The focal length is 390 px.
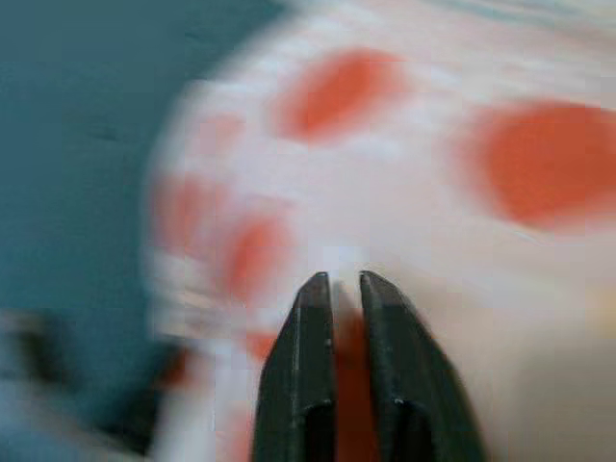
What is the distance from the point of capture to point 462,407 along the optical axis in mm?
69

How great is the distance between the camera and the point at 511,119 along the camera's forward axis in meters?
0.117

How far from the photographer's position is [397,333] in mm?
80

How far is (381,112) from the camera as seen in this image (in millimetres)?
139

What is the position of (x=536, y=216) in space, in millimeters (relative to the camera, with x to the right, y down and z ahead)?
(60, -2, 102)

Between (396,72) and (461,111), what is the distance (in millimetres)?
33

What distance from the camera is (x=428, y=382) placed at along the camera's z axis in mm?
71

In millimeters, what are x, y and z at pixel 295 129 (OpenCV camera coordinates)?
(-5, -38, 153)

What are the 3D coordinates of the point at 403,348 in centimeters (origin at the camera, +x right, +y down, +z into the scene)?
(1.9, 2.4, 7.7)

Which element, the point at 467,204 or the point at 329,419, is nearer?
the point at 329,419

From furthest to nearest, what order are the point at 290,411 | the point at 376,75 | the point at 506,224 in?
1. the point at 376,75
2. the point at 506,224
3. the point at 290,411

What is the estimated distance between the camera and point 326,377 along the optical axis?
7.2 cm

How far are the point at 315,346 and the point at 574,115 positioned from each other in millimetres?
98

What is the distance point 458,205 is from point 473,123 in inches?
1.18

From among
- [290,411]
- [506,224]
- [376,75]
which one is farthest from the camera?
[376,75]

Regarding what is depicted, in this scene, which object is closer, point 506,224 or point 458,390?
point 458,390

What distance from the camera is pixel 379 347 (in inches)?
3.06

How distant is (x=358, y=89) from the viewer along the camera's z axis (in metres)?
0.147

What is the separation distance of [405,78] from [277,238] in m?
0.075

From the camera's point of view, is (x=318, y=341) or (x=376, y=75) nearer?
(x=318, y=341)

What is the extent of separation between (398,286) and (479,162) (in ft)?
0.147

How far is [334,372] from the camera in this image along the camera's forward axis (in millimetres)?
73
